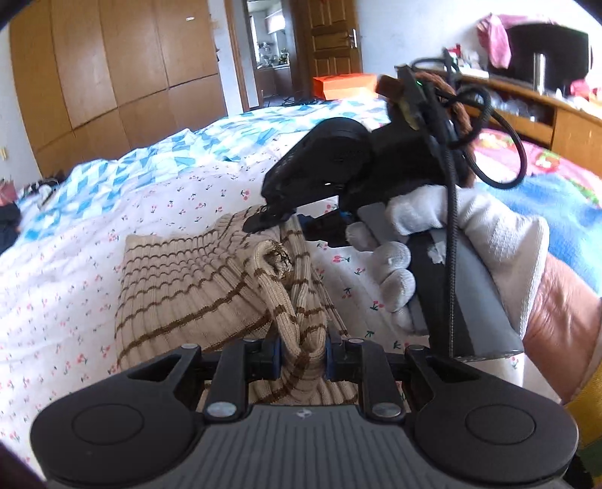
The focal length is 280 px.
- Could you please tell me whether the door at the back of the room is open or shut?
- The door at the back is open, with another room visible through the doorway.
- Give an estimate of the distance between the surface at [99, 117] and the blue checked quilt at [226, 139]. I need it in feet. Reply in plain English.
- About 5.4 feet apart.
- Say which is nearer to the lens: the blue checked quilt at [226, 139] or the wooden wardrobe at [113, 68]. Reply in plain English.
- The blue checked quilt is nearer the lens.
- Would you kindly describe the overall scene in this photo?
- A gloved hand holds a black gripper device over a bed, where a striped beige garment is being handled. Another black gripper is in the foreground, also at the garment. Behind the bed are a tall brown wardrobe, a doorway and a wooden cabinet with a dark screen on it.
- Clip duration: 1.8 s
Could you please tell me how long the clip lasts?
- 1.8 s
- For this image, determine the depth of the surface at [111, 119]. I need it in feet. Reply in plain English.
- Approximately 5.0 feet.
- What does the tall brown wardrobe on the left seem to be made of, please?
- Wood or wood-look panels
